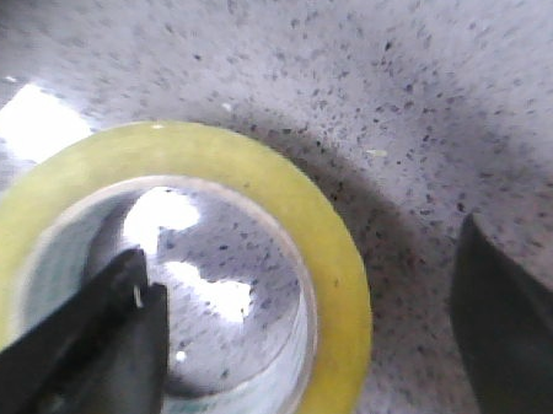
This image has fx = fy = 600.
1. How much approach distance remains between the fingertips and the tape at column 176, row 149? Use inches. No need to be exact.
About 2 in, forward only.
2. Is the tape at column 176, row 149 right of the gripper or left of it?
My answer: left.
